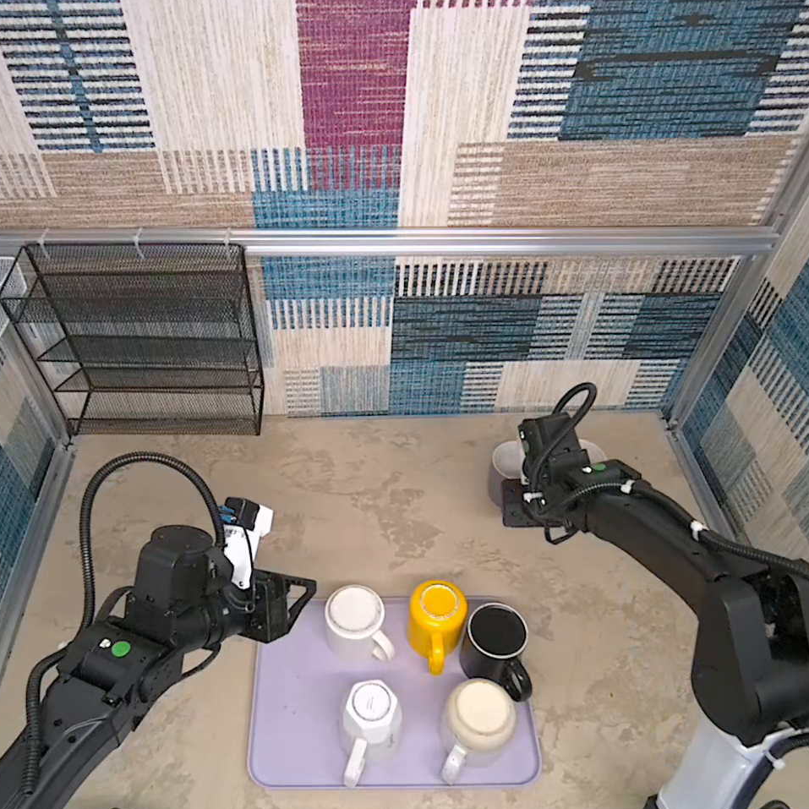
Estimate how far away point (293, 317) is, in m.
1.105
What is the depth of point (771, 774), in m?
0.546
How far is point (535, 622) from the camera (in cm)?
96.9
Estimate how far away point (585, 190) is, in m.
0.933
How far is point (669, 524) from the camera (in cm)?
59.1
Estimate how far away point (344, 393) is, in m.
1.234
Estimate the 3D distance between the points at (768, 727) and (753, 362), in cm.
72.4
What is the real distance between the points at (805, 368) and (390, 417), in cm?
67.1
